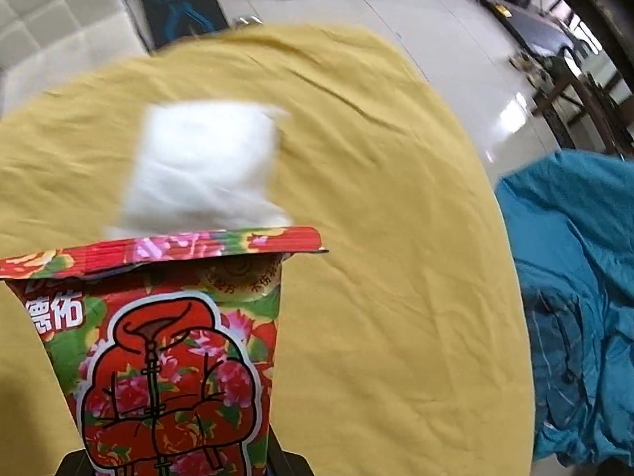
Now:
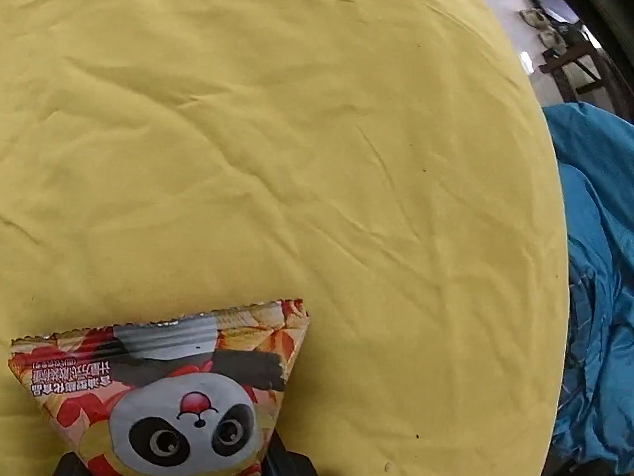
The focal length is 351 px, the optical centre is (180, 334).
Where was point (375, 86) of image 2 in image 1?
[413, 208]
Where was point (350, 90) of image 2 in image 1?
[401, 212]
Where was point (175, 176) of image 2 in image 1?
[326, 260]
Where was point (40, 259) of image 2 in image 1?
hidden
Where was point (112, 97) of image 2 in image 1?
[289, 213]
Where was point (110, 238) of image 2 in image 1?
[296, 290]
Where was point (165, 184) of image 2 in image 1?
[322, 263]
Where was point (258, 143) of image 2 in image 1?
[363, 243]
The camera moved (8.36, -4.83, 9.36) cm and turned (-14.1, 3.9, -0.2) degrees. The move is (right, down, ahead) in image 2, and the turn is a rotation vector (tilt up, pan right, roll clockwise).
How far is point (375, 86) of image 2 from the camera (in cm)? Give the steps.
In image 1: (413, 208)
Lens distortion: too large to triangulate
Depth by eye ≈ 8.4 cm
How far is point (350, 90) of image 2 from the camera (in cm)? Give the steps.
In image 1: (401, 212)
Lens distortion: too large to triangulate
Depth by eye ≈ 8.7 cm
